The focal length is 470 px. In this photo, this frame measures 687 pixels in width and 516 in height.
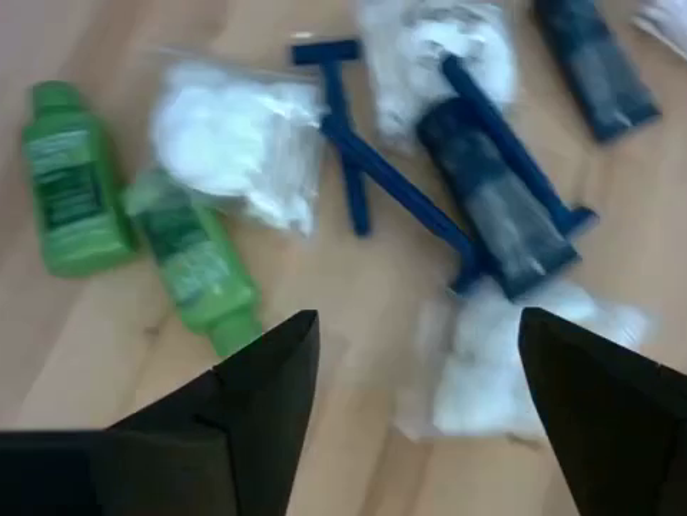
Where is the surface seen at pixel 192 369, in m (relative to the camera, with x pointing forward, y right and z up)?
(0.232, -0.072, -0.054)

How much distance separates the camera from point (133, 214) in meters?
0.229

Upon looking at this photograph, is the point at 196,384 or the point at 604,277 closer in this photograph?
the point at 196,384

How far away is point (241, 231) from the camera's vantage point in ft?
0.812

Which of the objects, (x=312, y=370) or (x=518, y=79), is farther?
(x=518, y=79)

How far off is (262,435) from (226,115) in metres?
0.184

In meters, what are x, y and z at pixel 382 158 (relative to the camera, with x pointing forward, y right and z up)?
(0.236, 0.020, 0.050)

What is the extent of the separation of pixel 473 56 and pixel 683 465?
0.743 ft

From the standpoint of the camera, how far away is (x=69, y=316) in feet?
0.790

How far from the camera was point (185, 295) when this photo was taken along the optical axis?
0.704ft

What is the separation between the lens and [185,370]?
23.2 cm

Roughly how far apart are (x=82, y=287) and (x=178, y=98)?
10.6 centimetres

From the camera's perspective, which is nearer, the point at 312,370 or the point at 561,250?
the point at 312,370

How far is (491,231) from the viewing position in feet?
0.711

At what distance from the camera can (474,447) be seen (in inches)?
8.57

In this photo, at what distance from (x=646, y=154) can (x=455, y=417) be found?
0.606 feet

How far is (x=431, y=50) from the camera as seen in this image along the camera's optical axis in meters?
0.236
